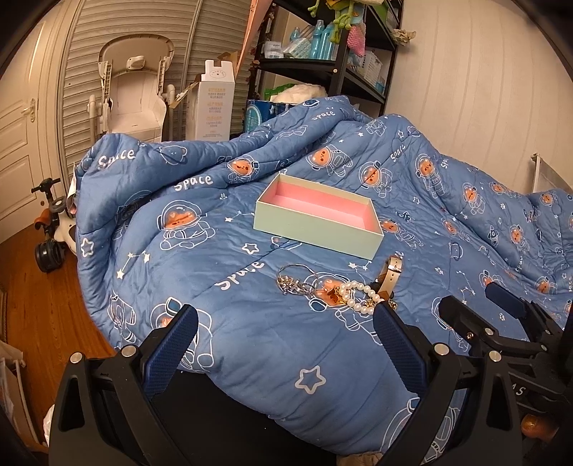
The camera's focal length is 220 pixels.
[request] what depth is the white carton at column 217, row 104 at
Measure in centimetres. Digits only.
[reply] 56
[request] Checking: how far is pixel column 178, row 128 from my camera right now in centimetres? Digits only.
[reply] 117
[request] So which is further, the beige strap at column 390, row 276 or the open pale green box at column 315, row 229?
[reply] open pale green box
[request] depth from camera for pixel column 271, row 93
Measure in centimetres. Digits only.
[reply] 147
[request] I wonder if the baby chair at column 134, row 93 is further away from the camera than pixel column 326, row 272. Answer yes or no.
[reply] Yes.
